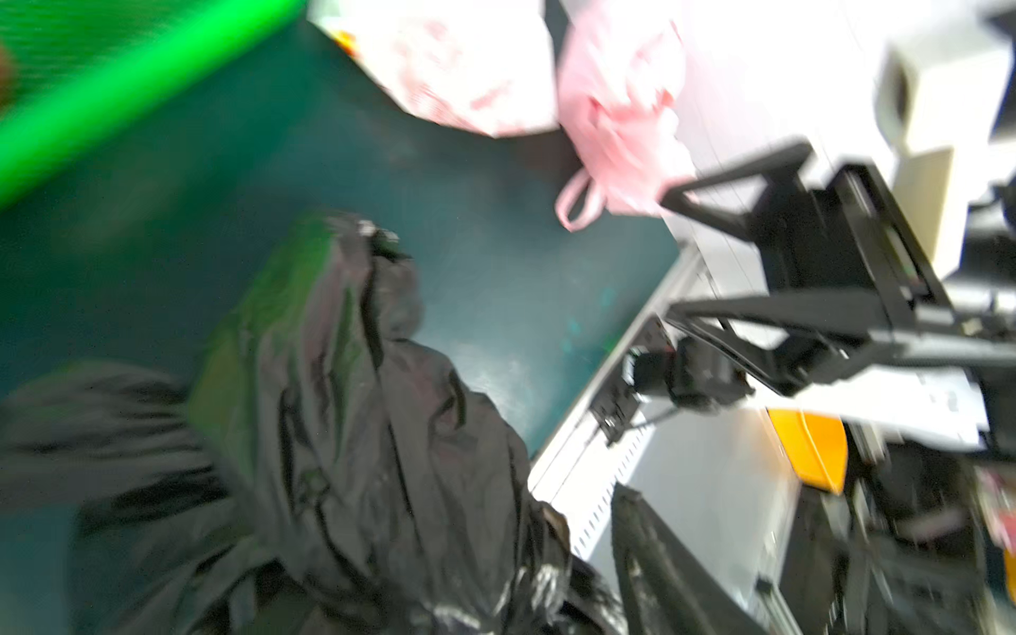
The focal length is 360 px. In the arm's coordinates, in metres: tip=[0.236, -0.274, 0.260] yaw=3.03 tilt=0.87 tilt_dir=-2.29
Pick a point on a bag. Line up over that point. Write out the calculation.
Bag: pixel (622, 56)
Where the gripper would land: (337, 428)
Error right in the picture ≈ 0.228 m
Error up in the picture ≈ 0.356 m
Picture right, in the arm's axes = (cos(yaw), sin(yaw)) = (cos(3.03), sin(3.03)) = (-0.994, 0.111)
Picture up, in the arm's axes = (-sin(yaw), cos(yaw)) = (-0.111, -0.994)
Move = error right × picture right + error up × picture up = 0.228 × (-0.994, 0.111) + 0.356 × (-0.111, -0.994) = (-0.266, -0.329) m
Goal = tip + move = (0.236, -0.274) + (-0.266, -0.329) = (-0.030, -0.603) m
Distance to move = √((-0.266)² + (-0.329)²) = 0.423 m
Lined up before the move (within 0.02 m)? 0.423 ≥ 0.02, so no
